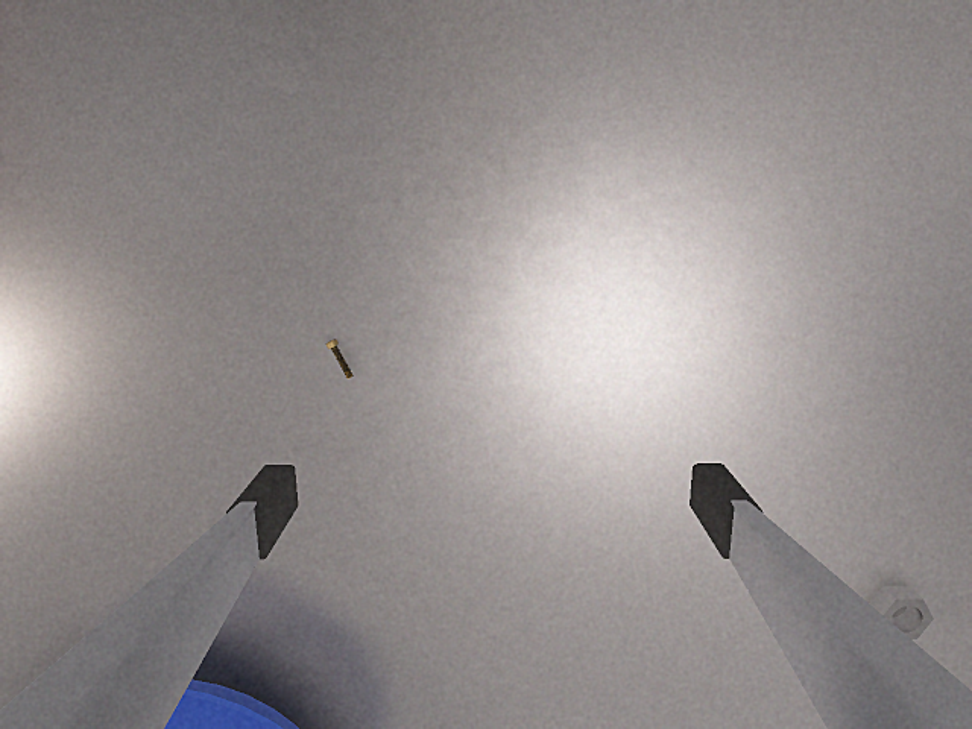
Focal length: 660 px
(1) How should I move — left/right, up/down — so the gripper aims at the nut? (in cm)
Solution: right by 17.9, down by 9.9
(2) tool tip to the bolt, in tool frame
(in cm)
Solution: left by 6.0, up by 1.0, forward by 9.3
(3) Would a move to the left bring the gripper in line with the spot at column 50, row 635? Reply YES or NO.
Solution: YES
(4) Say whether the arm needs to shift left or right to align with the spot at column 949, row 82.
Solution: right
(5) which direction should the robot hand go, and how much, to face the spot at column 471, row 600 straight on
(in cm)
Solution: left by 0.9, down by 9.9
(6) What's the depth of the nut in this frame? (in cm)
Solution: 28.1
